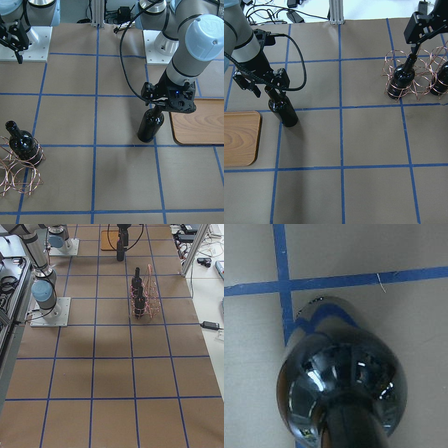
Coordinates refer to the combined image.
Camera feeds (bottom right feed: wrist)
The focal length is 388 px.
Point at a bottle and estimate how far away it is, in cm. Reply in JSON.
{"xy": [339, 382], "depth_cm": 18.9}
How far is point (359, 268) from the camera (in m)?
0.345
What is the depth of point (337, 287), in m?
0.348
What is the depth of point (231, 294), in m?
0.345
